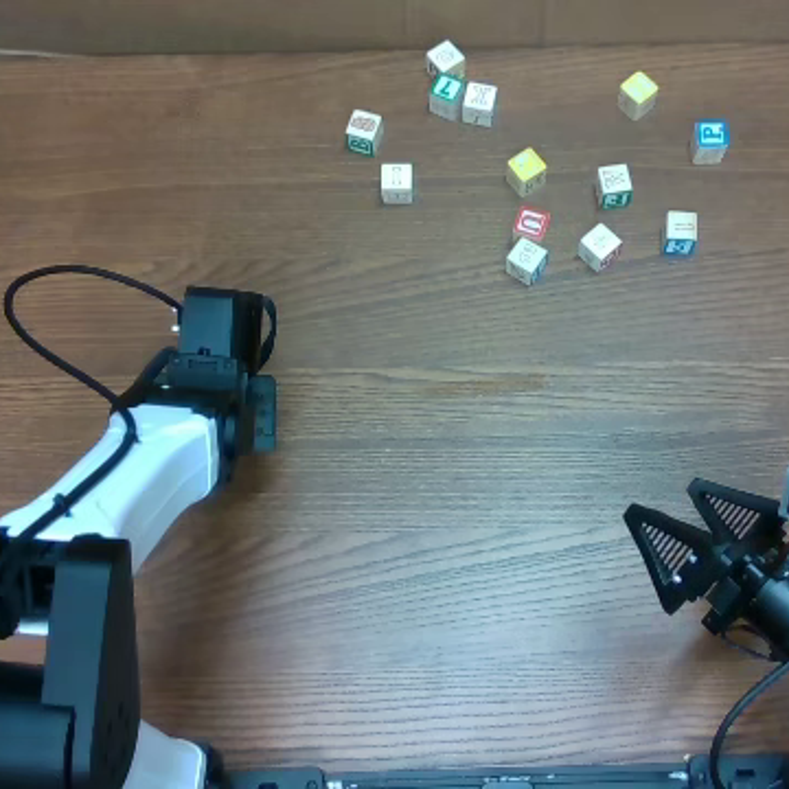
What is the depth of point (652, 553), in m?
0.724
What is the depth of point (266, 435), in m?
0.846
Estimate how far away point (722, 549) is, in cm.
68.4
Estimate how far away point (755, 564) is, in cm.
68.4
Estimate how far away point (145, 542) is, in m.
0.548
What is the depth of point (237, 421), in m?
0.670
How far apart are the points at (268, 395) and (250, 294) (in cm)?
13.1
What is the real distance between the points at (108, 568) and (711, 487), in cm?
50.0
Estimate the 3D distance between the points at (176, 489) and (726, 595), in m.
0.411
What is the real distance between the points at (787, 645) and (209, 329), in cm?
46.2
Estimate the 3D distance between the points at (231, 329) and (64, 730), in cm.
33.5
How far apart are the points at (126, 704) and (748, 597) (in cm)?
42.6
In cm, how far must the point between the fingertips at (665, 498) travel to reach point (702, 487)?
4.7
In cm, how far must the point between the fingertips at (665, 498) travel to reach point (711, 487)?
4.9
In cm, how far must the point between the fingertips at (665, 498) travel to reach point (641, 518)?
5.3
